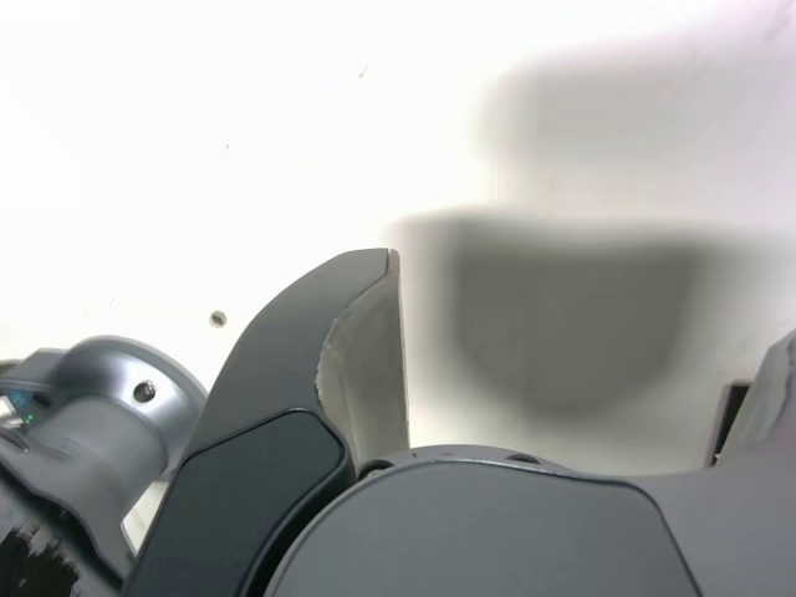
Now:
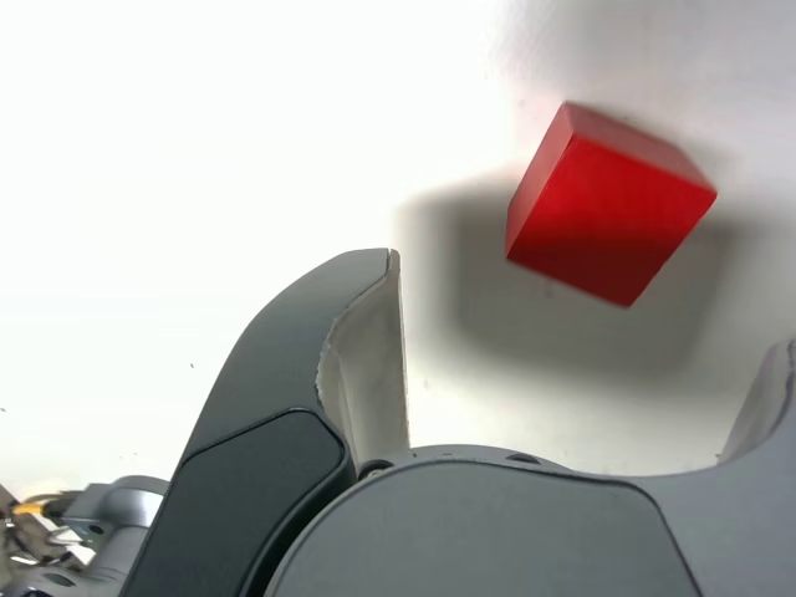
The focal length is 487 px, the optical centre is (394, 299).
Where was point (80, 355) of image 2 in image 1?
[66, 127]
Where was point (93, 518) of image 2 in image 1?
[42, 382]
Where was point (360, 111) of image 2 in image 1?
out of view
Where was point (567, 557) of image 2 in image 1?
on the gripper
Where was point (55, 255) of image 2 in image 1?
out of view
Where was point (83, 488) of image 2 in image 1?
[27, 356]
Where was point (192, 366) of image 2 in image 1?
[225, 148]
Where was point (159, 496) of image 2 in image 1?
[135, 361]
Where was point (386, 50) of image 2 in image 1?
out of view
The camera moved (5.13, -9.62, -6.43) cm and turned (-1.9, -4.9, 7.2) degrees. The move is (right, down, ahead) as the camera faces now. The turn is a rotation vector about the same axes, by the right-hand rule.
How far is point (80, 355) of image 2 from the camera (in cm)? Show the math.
In image 1: (66, 127)
Lens distortion: small
With the camera's turn undone = (66, 127) rotated by (1.9, 4.9, -7.2) degrees = (102, 157)
Shift in y = 157 - 355 = -198 px
Pixels from centre = 157 - 299 = -142 px
Depth = (focal length * move down - pixels from centre * move ahead) / shift = (487 * (-9.62) - (-142) * (-6.43)) / (-198) = (-4684.94 - 913.06) / (-198) = -5598 / (-198) = 28.3 cm
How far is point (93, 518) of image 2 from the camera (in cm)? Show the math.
In image 1: (42, 382)
Lens distortion: small
With the camera's turn undone = (42, 382) rotated by (1.9, 4.9, -7.2) degrees = (115, 400)
Shift in y = 400 - 518 = -118 px
Pixels from centre = 400 - 299 = 101 px
Depth = (focal length * move down - pixels from centre * move ahead) / shift = (487 * (-9.62) - 101 * (-6.43)) / (-118) = (-4684.94 - (-649.43)) / (-118) = -4035.51 / (-118) = 34.2 cm
